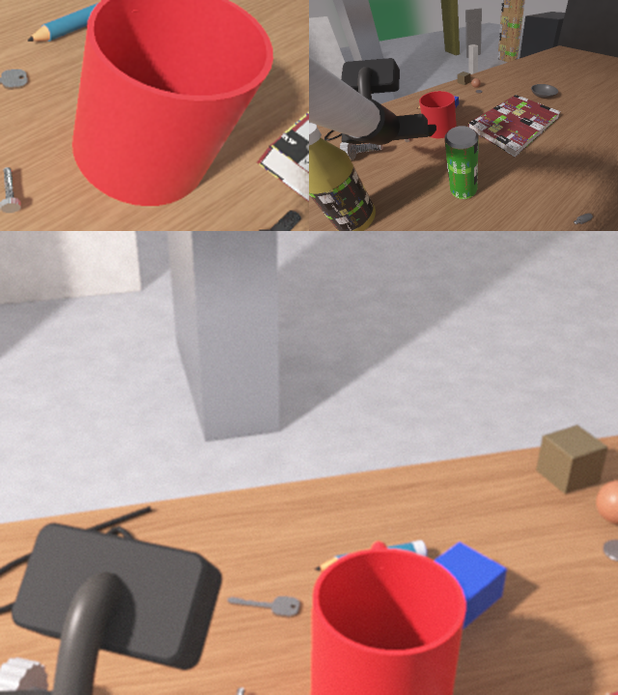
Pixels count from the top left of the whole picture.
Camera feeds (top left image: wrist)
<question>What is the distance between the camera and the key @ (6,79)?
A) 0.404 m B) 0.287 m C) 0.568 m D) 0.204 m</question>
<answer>B)</answer>
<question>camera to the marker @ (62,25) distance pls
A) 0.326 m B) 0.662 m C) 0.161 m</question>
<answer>A)</answer>
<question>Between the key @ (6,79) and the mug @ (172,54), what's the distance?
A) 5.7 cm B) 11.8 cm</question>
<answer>B)</answer>
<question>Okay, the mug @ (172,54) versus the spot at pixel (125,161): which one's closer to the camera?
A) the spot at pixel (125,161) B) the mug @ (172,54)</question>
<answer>A)</answer>
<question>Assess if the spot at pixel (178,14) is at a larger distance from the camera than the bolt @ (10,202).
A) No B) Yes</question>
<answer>B)</answer>
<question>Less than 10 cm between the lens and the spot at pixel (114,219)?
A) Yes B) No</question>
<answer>B)</answer>
